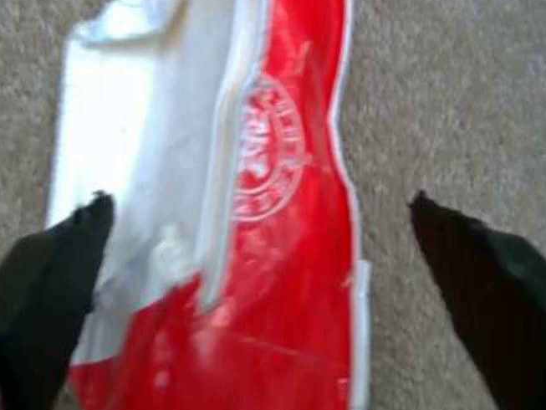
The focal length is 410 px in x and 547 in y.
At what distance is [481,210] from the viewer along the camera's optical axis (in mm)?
192

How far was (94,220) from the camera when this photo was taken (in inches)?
4.18

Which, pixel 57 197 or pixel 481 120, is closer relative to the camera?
pixel 57 197

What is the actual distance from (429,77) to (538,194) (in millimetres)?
68

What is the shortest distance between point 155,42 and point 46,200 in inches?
2.16

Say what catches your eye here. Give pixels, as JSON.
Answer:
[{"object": "red snack packet", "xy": [250, 248]}]

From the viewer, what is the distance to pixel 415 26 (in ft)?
0.702

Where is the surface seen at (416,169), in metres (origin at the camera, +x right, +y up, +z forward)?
(0.063, 0.012, 0.185)

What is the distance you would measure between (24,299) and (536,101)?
25.2cm

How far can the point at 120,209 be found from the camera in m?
0.127

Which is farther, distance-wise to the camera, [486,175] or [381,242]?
[486,175]

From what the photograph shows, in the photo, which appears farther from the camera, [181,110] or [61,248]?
[181,110]

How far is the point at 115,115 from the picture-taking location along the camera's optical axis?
0.136m

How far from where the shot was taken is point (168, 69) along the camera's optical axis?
5.38 inches

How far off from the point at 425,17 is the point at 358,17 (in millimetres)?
43

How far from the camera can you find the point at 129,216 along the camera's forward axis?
0.125 metres

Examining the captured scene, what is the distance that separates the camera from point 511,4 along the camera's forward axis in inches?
9.90

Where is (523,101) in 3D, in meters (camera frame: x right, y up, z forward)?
(0.131, 0.041, 0.227)
